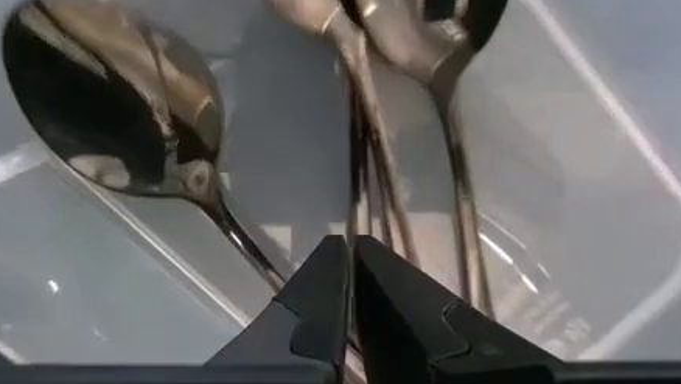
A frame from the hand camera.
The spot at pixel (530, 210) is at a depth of 16 cm.
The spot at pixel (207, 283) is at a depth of 16 cm.
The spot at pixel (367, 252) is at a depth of 10 cm.
